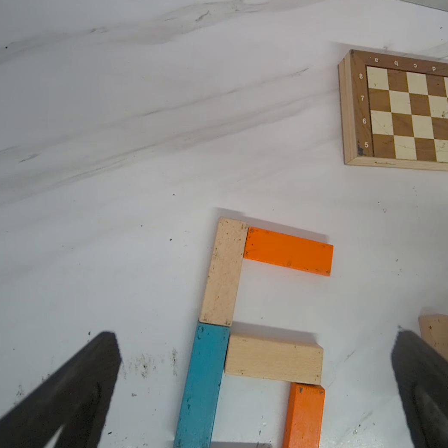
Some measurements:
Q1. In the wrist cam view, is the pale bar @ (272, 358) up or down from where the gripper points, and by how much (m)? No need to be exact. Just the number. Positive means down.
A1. +0.16

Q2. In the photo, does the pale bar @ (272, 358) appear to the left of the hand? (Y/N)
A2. N

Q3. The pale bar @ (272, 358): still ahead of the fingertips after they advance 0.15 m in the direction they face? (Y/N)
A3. N

